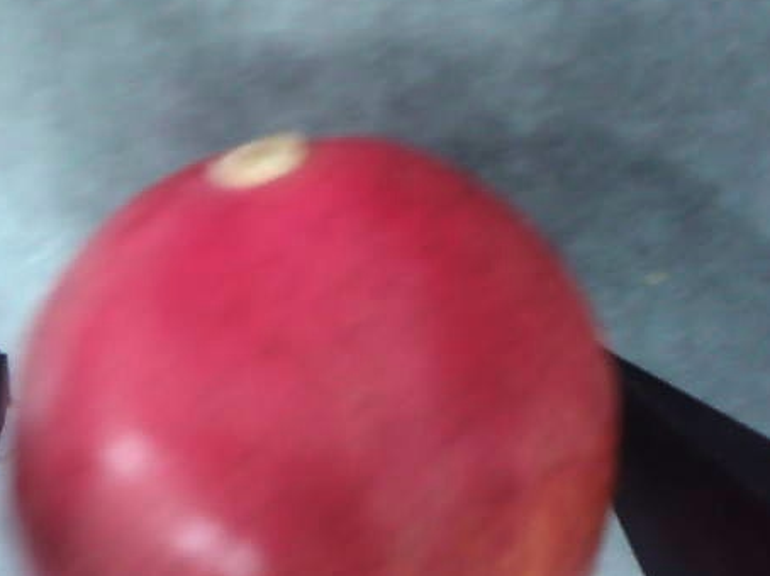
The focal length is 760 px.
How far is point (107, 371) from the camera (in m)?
0.077
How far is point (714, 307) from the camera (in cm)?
12.5
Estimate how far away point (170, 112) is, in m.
0.137
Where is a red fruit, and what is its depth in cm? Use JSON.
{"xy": [318, 376], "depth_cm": 7.2}
